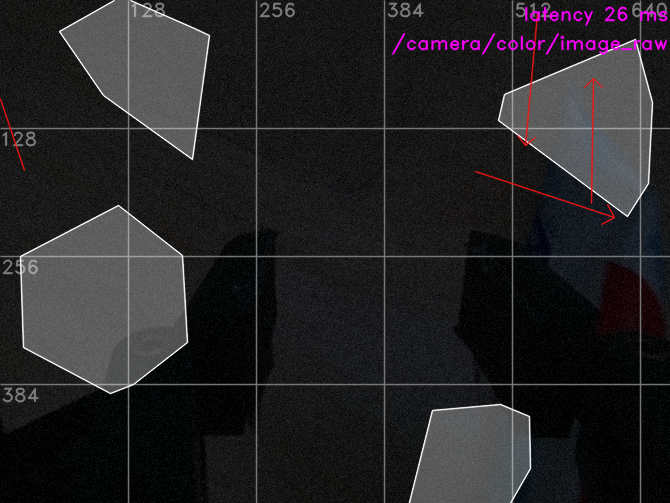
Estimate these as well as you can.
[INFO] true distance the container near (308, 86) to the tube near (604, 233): 109 mm.
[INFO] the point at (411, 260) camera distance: 179 mm.
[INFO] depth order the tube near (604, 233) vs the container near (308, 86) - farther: The container.
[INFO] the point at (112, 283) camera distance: 183 mm.
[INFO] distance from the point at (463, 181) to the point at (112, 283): 155 mm.
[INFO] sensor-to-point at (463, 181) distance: 203 mm.
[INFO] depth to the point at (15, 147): 242 mm.
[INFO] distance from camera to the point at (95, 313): 175 mm.
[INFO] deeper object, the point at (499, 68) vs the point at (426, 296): The point at (499, 68).
